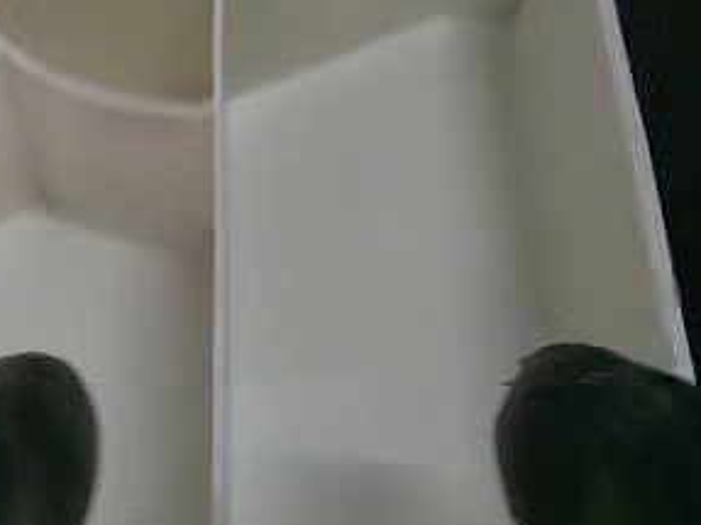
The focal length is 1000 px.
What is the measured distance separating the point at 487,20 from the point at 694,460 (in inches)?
5.37

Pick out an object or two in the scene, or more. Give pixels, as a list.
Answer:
- thin rib (216, 374)

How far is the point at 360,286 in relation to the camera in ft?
0.542

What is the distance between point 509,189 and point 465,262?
0.017 metres

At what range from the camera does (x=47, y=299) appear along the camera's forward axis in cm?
17.4

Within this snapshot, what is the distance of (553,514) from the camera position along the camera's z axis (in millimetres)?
89

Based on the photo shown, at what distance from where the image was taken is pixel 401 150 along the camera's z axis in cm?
18.1

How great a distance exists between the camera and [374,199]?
17.5cm

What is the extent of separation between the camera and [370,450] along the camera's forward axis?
0.148 meters

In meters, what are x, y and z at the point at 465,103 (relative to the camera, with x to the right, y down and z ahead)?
(0.020, -0.028, 0.186)

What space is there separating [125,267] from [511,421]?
0.099 meters

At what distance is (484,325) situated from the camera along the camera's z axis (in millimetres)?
163

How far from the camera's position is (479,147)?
7.15 inches

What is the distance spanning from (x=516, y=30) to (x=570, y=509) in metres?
0.122

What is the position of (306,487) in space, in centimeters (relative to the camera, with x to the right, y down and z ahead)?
(-0.6, 3.3, 14.2)
